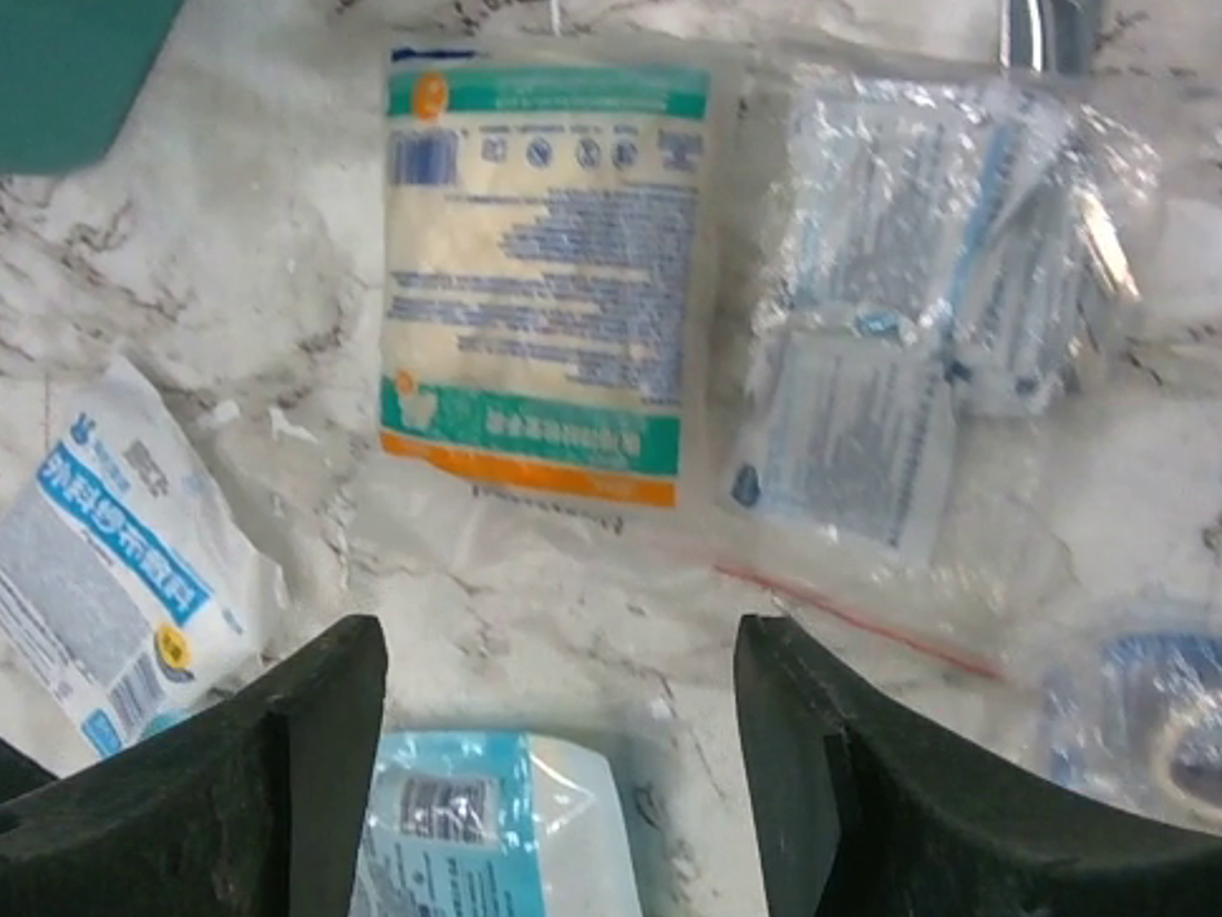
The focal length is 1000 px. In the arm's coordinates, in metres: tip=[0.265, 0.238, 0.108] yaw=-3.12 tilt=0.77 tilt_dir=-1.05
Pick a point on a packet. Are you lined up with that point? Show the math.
Packet: pixel (122, 580)
Where the gripper would land if lowered straight down: (733, 508)
Offset right in the image ≈ -0.185 m
Offset up in the image ≈ -0.035 m
Image right, in the arm's axes = (cos(yaw), sin(yaw)) = (cos(-3.12), sin(-3.12)) = (-1.000, -0.022)
Image up, in the arm's axes = (-sin(yaw), cos(yaw)) = (0.022, -1.000)
Move = offset right × image right + offset up × image up = -0.185 × (-1.000, -0.022) + (-0.035) × (0.022, -1.000) = (0.184, 0.039) m
Goal = tip + move = (0.265, 0.238) + (0.184, 0.039) = (0.449, 0.277) m
Length of the move = √(0.184² + 0.039²) = 0.188 m
Lined up (within 0.02 m)? 0.188 ≥ 0.02, so no
